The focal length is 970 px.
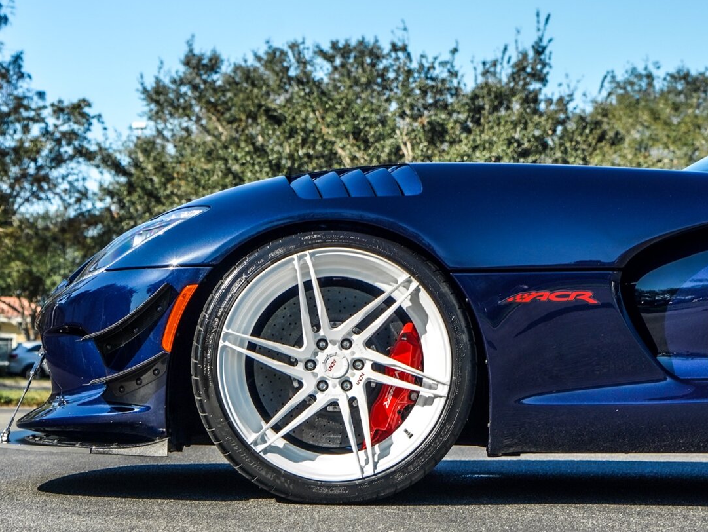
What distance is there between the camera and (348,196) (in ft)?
9.70

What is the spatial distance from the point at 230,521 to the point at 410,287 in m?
0.85

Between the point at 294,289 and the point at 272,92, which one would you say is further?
the point at 272,92

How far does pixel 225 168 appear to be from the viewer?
76.2 feet

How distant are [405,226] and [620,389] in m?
0.80

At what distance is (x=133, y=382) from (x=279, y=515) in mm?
625

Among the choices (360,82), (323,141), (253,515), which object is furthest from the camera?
(360,82)

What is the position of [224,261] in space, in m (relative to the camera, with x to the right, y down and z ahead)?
(-0.40, -0.02, 2.98)

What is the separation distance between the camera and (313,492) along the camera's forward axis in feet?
9.32

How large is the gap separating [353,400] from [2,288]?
52.9 metres

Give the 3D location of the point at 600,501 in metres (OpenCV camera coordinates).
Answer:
(0.78, 0.75, 3.07)

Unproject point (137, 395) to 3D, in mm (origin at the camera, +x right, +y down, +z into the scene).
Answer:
(-654, 391, 2940)

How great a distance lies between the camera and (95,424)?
2948 mm

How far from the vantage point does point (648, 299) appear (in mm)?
2916

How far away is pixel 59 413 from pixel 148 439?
32 cm

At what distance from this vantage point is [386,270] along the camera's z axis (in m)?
2.95

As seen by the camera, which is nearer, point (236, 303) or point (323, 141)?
point (236, 303)

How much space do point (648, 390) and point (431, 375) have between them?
0.64m

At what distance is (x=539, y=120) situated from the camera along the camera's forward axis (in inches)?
858

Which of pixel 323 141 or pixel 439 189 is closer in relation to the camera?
pixel 439 189

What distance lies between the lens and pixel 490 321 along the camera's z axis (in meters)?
2.85

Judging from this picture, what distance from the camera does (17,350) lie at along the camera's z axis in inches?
1579

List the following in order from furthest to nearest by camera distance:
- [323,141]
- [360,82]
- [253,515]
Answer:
[360,82] > [323,141] > [253,515]
